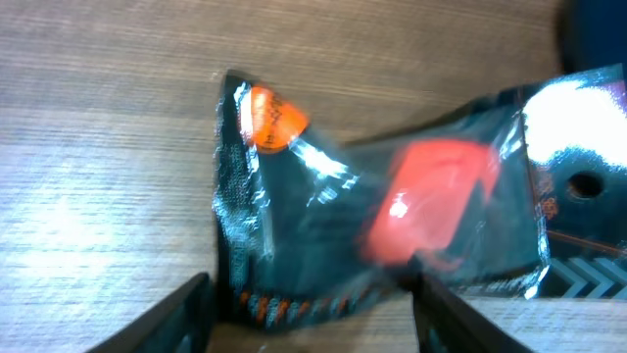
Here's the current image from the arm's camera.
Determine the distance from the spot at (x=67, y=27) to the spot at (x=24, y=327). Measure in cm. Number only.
10.2
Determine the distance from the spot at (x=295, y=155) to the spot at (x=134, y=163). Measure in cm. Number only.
5.8
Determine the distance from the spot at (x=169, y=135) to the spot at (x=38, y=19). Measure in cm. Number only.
6.5
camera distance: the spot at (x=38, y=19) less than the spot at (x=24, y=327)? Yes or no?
no
